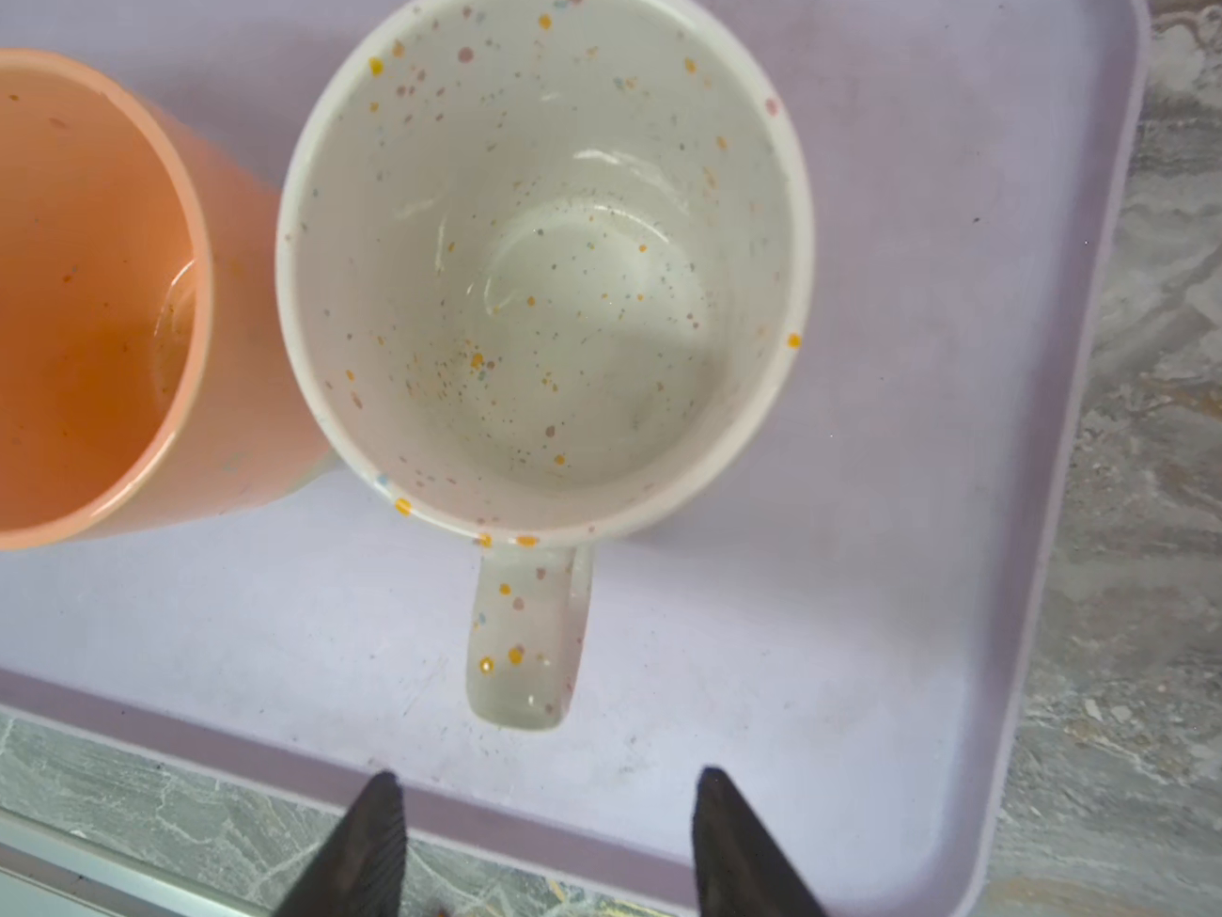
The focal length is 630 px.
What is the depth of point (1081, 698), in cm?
18.0
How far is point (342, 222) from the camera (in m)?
0.121
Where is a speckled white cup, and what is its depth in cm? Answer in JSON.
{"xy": [548, 238], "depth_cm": 19.1}
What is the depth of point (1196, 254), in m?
0.174
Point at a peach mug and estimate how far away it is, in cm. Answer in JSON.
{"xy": [46, 359], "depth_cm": 17.1}
